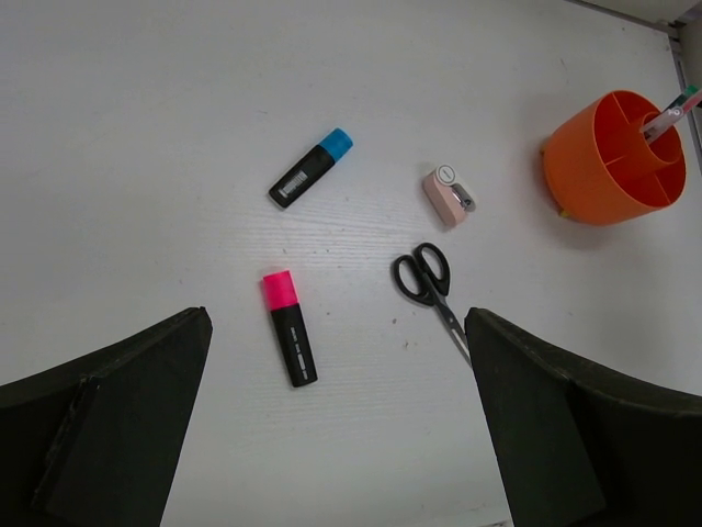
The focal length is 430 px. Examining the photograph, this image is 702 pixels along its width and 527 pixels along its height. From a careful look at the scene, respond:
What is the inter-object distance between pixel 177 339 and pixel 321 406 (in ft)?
0.955

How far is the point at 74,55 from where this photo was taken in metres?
0.383

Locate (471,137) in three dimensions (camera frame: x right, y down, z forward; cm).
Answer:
(14.4, -16.2, 52.6)

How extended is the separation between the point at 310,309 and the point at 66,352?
0.202 m

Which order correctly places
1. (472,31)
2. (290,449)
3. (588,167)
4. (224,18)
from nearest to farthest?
(290,449), (224,18), (588,167), (472,31)

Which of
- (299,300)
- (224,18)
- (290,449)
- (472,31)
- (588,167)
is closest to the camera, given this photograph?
(290,449)

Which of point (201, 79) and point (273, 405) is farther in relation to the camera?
point (201, 79)

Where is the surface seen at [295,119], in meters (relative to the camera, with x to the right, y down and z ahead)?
(-0.061, -0.157, 0.448)

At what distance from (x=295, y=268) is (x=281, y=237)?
0.033 m

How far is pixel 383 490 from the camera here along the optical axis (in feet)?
1.299

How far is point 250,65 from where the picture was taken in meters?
0.443

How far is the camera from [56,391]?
7.6 centimetres

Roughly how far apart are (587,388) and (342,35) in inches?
20.12

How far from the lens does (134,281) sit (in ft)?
1.182

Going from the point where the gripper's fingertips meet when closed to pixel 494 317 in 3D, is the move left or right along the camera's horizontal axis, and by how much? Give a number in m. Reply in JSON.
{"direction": "right", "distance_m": 0.048}

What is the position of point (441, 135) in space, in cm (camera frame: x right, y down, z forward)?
(10.4, -16.0, 51.1)

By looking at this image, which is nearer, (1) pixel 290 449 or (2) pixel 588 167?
(1) pixel 290 449

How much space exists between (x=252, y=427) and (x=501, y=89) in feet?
1.667

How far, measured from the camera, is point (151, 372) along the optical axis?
0.107 metres

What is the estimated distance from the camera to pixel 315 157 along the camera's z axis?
42.9 cm

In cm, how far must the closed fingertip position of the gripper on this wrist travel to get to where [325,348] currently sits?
26.4

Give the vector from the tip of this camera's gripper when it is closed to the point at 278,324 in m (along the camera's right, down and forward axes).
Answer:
(-0.062, 0.032, 0.235)

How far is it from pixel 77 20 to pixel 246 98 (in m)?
0.161

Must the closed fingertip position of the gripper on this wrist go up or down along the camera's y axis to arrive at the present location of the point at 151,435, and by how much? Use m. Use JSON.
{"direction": "down", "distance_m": 0.025}

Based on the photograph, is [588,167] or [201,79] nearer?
[201,79]

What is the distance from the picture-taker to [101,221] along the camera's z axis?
1.185ft

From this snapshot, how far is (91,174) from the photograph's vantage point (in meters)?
0.366
